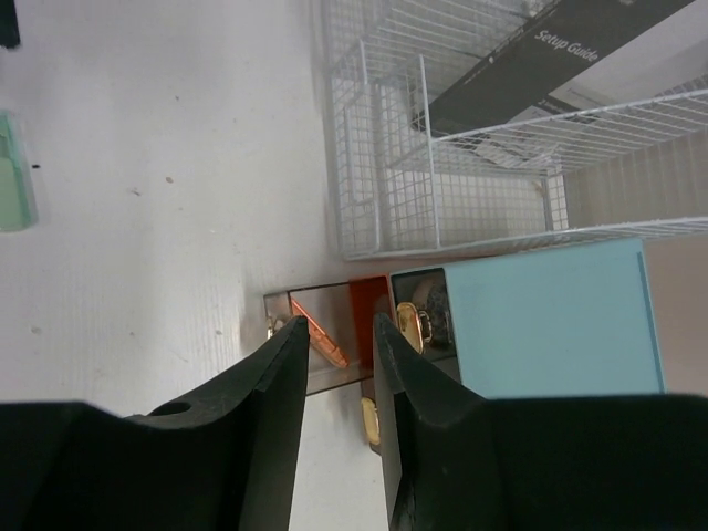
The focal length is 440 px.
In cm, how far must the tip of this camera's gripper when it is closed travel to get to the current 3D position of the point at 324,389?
26.4

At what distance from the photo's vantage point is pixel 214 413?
0.233 ft

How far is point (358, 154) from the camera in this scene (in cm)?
43.7

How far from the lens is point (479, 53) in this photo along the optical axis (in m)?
0.392

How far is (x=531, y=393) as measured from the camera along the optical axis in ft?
1.033

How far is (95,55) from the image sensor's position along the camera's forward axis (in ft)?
1.095

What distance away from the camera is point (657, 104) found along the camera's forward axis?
0.362m

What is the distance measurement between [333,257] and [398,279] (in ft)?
0.315

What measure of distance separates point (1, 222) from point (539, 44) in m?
0.413

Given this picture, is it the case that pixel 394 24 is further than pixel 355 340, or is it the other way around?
pixel 394 24

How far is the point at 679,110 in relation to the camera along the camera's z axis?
0.375 metres

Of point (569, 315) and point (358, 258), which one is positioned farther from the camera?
point (358, 258)

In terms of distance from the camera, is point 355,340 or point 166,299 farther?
point 355,340

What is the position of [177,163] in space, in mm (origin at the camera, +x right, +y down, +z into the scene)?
(-146, -86, 355)

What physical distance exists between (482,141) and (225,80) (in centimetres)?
27.8

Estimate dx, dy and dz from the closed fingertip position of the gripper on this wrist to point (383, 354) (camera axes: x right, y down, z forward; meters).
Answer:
(0.012, 0.002, -0.042)

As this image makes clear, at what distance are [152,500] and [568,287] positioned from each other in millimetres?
352

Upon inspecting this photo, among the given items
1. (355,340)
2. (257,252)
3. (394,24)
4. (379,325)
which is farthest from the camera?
(394,24)

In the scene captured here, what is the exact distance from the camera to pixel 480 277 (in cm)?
30.0

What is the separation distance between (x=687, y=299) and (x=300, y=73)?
47.6cm

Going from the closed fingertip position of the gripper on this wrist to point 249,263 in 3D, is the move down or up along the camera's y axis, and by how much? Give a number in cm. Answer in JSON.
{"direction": "up", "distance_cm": 2.3}

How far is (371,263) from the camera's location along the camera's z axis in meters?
0.431

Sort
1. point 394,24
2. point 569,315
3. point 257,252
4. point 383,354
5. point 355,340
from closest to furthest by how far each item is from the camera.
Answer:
point 383,354 < point 569,315 < point 257,252 < point 355,340 < point 394,24

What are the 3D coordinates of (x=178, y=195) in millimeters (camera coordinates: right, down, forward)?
(-144, -60, 353)

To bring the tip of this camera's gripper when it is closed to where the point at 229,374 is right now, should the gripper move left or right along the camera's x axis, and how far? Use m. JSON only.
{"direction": "left", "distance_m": 0.022}

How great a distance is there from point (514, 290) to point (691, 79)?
269mm

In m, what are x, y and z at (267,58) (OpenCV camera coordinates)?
(-0.082, -0.194, 0.400)
